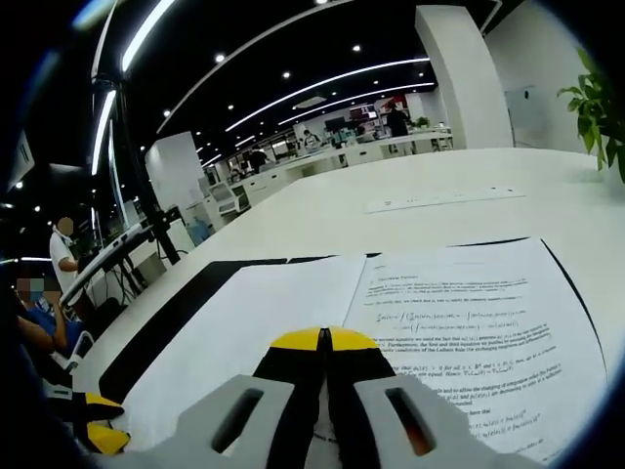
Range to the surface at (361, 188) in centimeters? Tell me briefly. I'd say 47.9cm.
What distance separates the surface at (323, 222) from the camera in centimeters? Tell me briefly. The surface at (323, 222) sits about 34.7cm away.
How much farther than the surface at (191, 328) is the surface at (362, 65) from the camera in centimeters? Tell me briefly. That's about 321.2cm.
